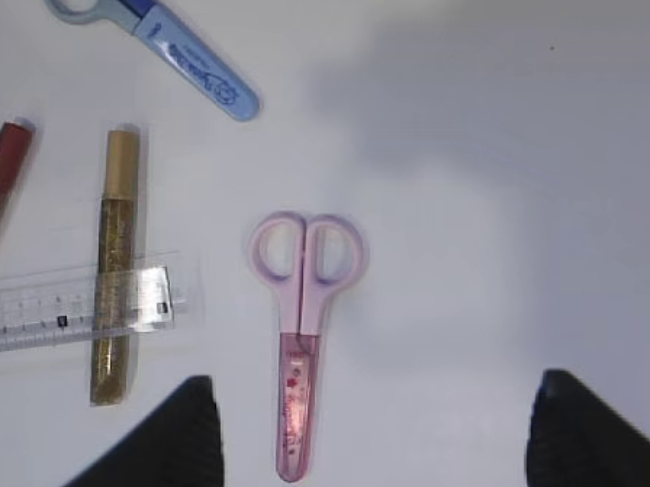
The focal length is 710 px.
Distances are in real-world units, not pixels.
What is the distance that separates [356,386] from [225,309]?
72 mm

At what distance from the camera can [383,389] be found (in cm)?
32.7

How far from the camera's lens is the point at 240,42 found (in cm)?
33.8

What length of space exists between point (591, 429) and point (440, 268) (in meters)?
0.228

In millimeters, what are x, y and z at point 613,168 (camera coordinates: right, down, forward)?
(125, -32, 301)

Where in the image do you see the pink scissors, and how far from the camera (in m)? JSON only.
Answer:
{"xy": [299, 331], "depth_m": 0.330}

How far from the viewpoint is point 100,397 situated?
0.348 metres

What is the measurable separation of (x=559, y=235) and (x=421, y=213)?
6.2 cm

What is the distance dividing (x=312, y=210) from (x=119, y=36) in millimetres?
126

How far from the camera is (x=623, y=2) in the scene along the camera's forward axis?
29.8 cm

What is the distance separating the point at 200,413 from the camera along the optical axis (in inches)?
4.15

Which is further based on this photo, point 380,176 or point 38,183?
point 38,183

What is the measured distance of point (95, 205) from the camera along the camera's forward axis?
1.171ft

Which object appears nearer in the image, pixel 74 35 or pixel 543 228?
pixel 543 228

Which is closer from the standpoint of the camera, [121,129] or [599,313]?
[599,313]

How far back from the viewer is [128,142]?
343 millimetres

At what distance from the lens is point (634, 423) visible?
302mm

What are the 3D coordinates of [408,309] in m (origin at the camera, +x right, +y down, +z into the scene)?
(0.038, 0.030, 0.323)
